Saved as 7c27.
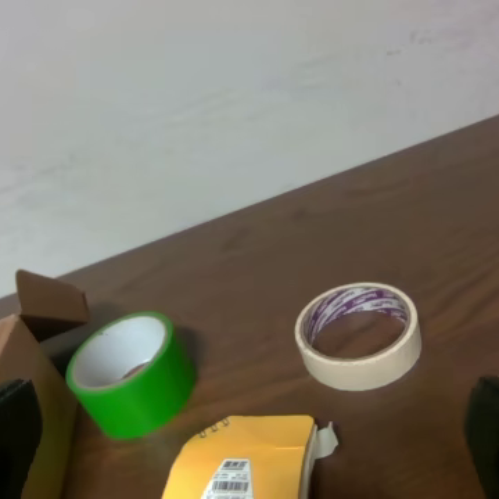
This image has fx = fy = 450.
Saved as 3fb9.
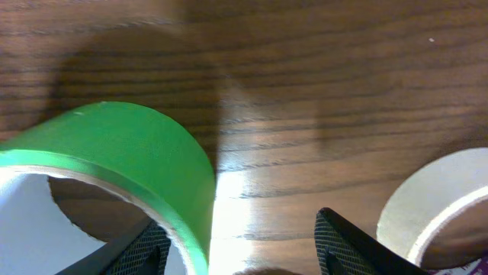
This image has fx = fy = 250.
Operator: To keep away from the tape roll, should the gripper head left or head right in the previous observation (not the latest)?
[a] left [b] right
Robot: b
